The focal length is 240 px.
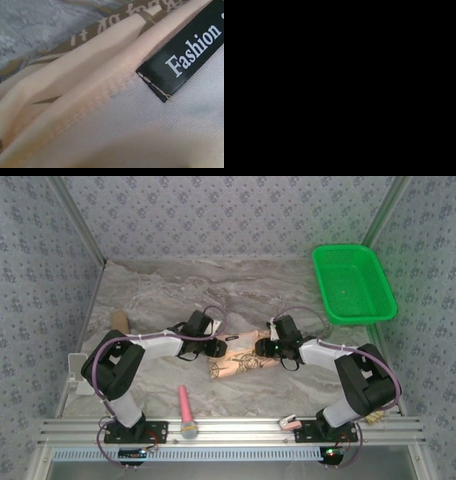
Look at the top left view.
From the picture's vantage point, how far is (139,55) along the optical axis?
0.085 metres

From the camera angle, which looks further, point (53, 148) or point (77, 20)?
point (77, 20)

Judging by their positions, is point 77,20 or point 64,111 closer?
point 64,111

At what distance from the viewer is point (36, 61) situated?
0.315 feet

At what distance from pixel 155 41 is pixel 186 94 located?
2.3cm

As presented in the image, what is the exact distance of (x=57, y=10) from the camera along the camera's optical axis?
0.100m

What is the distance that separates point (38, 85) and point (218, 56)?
0.068 meters

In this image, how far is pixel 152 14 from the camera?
0.323ft

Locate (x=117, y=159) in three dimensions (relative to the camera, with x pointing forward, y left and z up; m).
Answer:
(0.085, -0.002, -0.027)

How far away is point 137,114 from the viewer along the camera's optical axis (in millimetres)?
85

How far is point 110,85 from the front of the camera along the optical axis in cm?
8.4

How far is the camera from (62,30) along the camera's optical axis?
0.100 metres

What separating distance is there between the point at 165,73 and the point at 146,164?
0.112 ft

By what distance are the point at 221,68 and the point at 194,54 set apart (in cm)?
1.4

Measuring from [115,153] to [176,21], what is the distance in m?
0.053

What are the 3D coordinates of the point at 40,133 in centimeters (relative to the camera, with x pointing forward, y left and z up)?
(7.9, 2.3, -1.6)

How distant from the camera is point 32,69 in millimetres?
95

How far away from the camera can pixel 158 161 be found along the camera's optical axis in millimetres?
87

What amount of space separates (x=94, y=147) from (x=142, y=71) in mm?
31

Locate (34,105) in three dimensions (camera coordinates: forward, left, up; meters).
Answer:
(0.085, 0.027, -0.008)
